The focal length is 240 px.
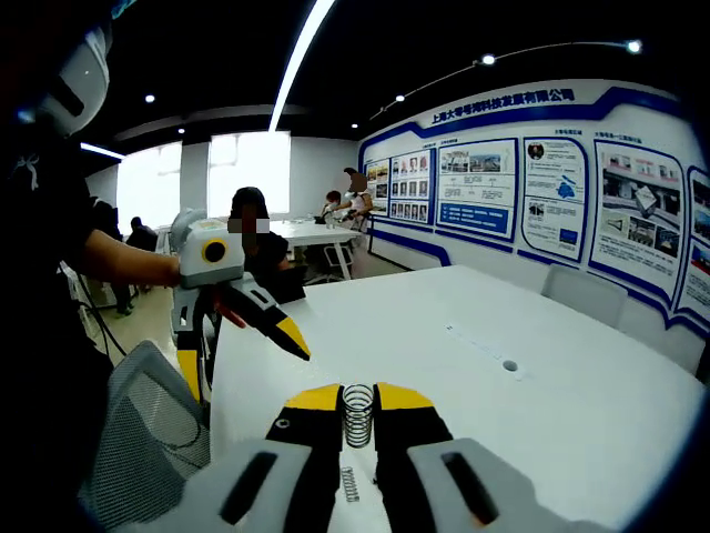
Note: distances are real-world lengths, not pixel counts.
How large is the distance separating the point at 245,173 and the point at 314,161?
4.805 ft

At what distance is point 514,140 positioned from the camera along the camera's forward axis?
5.362 feet

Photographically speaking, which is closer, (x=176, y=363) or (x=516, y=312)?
(x=516, y=312)

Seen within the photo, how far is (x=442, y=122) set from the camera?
2.45m

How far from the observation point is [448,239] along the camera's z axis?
9.083ft

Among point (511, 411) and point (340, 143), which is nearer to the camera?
point (511, 411)

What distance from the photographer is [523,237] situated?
1.81 meters

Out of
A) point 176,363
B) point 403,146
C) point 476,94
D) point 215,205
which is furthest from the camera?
point 215,205

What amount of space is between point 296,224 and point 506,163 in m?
2.87

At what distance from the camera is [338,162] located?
4682mm

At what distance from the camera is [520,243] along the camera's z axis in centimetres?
184.5

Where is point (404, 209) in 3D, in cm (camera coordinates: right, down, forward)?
(71.4, -102.7, 352.5)

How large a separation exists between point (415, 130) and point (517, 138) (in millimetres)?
1742

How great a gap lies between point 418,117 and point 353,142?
221.0cm

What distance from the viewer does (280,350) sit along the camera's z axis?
49.9 centimetres

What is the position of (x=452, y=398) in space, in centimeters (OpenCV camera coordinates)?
(16.8, 22.2, 35.7)

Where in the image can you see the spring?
(357, 414)

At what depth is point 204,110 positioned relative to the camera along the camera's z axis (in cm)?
260.3
